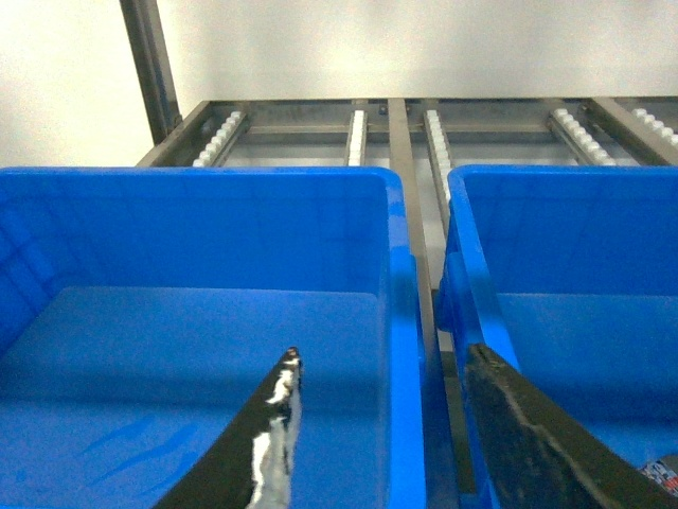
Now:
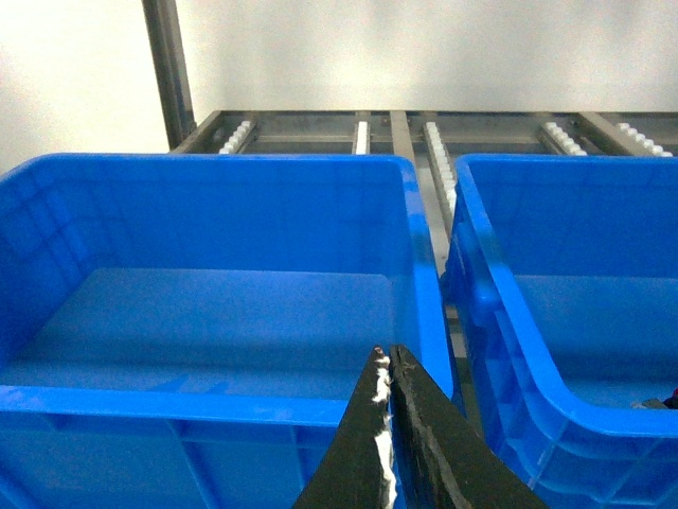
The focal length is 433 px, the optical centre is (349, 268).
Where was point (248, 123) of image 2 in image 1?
[238, 114]
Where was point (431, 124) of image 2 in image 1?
[432, 113]
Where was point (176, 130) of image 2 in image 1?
[160, 123]
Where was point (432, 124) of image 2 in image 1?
[433, 113]
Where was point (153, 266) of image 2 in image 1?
[124, 285]
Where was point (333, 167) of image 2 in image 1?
[311, 181]
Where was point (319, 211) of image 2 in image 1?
[298, 228]
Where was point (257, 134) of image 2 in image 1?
[248, 125]
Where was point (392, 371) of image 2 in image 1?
on the gripper
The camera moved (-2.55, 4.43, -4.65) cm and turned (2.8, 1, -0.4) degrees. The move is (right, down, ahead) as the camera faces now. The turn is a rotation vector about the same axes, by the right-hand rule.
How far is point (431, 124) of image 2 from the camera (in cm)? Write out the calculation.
In image 1: (432, 113)
Lens distortion: small
With the camera's turn undone = (432, 113) rotated by (-2.8, -1, 0.4) degrees = (424, 137)
Shift in y = 137 - 124 = 13 px
Pixels from centre = 137 - 268 = -131 px
Depth = (focal length * move down - pixels from centre * move ahead) / shift = (433 * 4.43 - (-131) * (-4.65)) / 13 = (1918.19 - 609.15) / 13 = 1309.04 / 13 = 100.7 cm
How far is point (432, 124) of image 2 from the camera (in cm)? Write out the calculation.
In image 1: (433, 113)
Lens distortion: small
With the camera's turn undone = (433, 113) rotated by (-2.8, -1, 0.4) degrees = (425, 137)
Shift in y = 137 - 124 = 13 px
Pixels from centre = 137 - 268 = -131 px
Depth = (focal length * move down - pixels from centre * move ahead) / shift = (433 * 4.43 - (-131) * (-4.65)) / 13 = (1918.19 - 609.15) / 13 = 1309.04 / 13 = 100.7 cm
